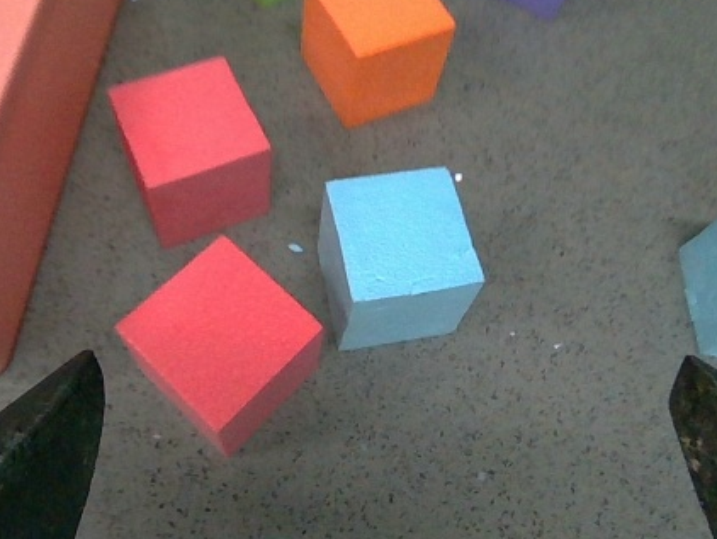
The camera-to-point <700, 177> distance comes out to 16.2 inches.
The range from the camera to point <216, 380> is 10.1 inches.
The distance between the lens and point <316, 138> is 15.2 inches.
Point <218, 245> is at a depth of 11.1 inches.
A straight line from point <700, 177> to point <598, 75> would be 3.5 inches long.
